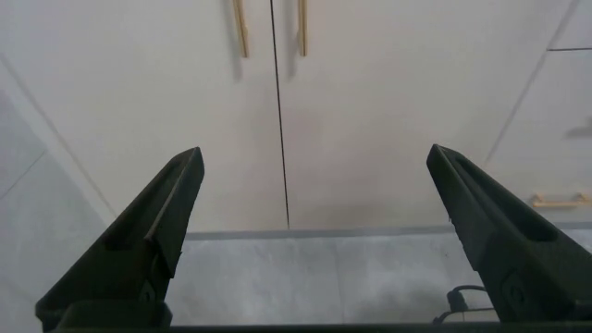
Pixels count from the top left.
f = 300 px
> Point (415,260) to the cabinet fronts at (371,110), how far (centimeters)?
about 52.6 centimeters
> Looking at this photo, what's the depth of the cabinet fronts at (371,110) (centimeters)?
about 53.6 centimeters
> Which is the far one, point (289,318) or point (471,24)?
point (289,318)
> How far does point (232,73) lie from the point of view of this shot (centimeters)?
about 47.2 centimeters
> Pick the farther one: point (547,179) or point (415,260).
point (415,260)
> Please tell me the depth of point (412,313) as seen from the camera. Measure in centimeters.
about 75.8 centimeters
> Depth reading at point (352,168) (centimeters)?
about 64.3 centimeters
